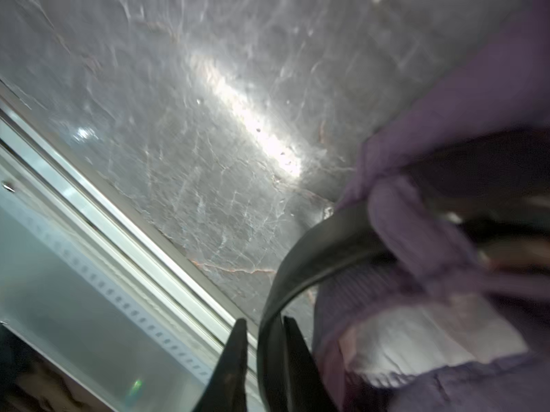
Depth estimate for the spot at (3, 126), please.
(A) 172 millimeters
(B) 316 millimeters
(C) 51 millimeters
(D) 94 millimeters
(A)
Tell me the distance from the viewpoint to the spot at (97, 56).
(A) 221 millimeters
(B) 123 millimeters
(B)
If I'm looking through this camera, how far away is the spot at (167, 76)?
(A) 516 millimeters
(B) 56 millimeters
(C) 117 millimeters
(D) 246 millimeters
(C)
